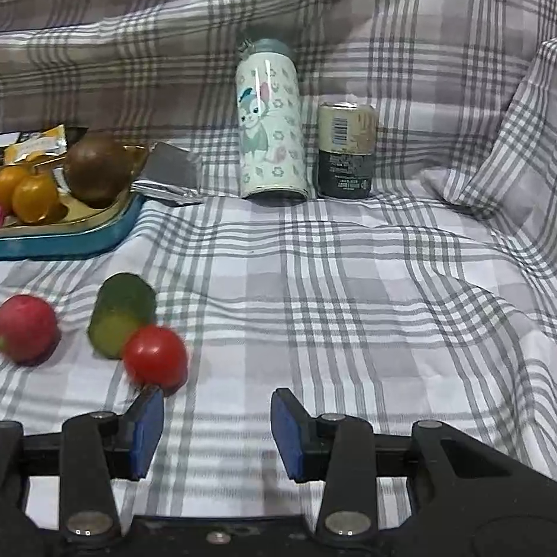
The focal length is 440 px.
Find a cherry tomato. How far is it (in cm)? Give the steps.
Position in the image: (155, 353)
Edges: (124, 348), (187, 365)
Apparent span = √((187 − 124)² + (365 − 348)²) = 65 px
Real span ≈ 3.4 cm
Distance from the camera = focal length × real span / apparent span = 440 × 3.4 / 65 = 23.0 cm
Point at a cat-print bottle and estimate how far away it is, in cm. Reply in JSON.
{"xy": [267, 83], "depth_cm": 39.5}
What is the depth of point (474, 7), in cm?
30.2
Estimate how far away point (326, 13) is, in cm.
38.9
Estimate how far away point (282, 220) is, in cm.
37.1
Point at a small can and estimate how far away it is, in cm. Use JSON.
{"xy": [346, 126], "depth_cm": 38.5}
